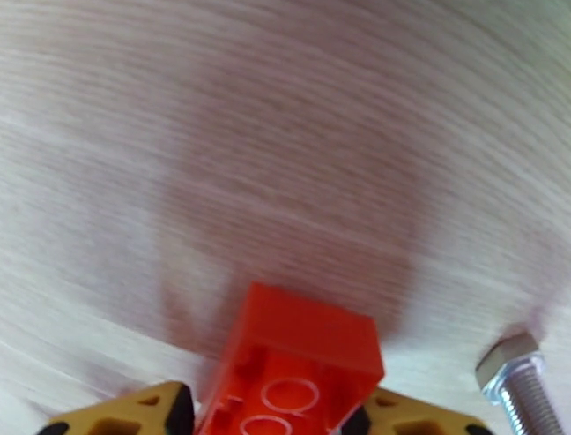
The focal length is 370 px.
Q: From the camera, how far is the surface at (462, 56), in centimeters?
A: 6.6 centimeters
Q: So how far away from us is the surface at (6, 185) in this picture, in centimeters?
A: 8.0 centimeters
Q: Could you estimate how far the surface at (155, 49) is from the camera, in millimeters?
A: 67 millimeters
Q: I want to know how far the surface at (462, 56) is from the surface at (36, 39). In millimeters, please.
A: 97 millimeters
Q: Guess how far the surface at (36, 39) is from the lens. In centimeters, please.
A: 6.4 centimeters
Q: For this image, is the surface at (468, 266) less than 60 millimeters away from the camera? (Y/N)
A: N
